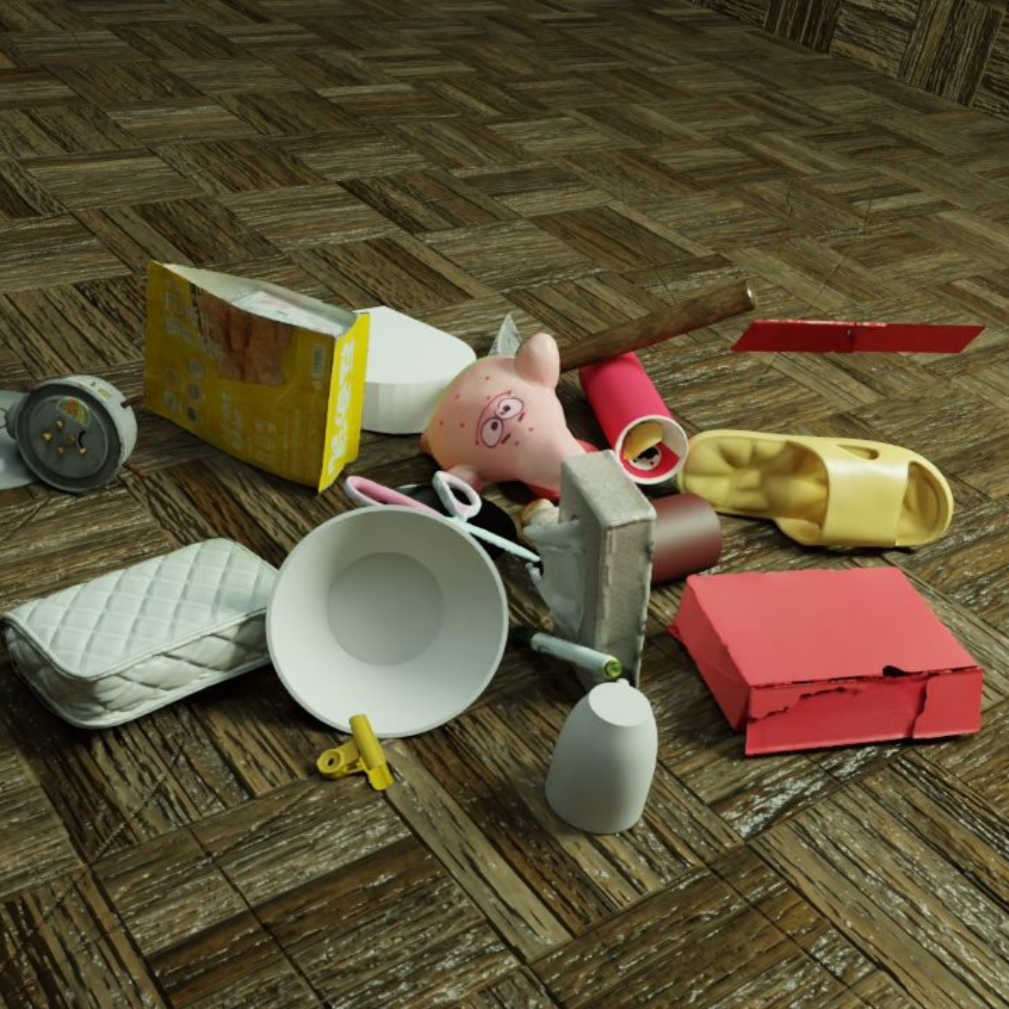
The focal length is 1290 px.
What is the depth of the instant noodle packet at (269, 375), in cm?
120.7
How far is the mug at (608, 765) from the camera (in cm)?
91.1
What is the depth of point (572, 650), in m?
0.979
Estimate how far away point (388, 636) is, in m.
0.924
